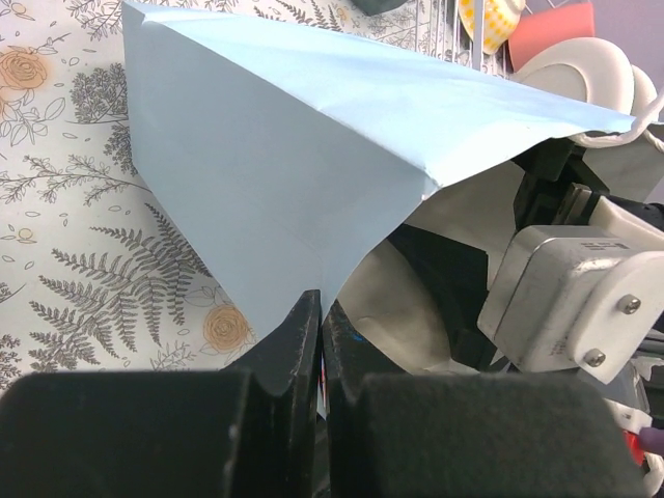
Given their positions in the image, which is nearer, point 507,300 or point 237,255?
point 507,300

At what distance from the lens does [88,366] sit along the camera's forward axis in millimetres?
287

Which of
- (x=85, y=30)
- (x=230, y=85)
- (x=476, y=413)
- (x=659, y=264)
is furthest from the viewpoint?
(x=85, y=30)

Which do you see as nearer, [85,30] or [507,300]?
[507,300]

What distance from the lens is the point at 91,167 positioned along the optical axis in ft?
0.981

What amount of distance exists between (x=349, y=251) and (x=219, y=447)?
3.91 inches

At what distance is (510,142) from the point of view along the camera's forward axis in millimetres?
117

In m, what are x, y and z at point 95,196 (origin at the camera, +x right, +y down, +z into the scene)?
(-0.169, -0.042, 0.299)

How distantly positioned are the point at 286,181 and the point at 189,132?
0.275ft

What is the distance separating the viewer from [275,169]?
15.1 centimetres

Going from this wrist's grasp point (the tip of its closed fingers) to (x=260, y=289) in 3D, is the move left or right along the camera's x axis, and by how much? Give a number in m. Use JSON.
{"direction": "left", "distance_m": 0.026}

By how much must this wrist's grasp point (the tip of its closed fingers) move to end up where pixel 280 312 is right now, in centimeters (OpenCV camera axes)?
(-1.6, 0.7, 1.8)

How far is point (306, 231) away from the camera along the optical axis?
0.473 feet

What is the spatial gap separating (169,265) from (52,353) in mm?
99

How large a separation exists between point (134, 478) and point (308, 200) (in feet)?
0.383

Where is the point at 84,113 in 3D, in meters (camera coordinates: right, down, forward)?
(-0.178, -0.104, 0.299)

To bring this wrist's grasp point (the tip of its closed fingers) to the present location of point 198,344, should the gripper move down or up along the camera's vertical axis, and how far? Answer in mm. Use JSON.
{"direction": "down", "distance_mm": 57}

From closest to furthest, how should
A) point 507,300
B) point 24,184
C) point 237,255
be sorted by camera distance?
point 507,300 < point 237,255 < point 24,184

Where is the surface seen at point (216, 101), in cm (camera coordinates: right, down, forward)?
(-4.6, -6.5, 17.3)

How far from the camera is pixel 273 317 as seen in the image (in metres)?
0.174

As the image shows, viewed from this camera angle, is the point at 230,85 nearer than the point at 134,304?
Yes

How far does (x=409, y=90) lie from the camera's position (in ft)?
0.473

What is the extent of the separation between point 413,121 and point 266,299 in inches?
3.76

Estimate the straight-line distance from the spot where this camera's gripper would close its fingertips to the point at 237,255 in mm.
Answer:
58

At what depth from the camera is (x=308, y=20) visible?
42.7 cm

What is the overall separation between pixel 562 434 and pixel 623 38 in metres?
0.796

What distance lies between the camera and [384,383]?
3.3cm
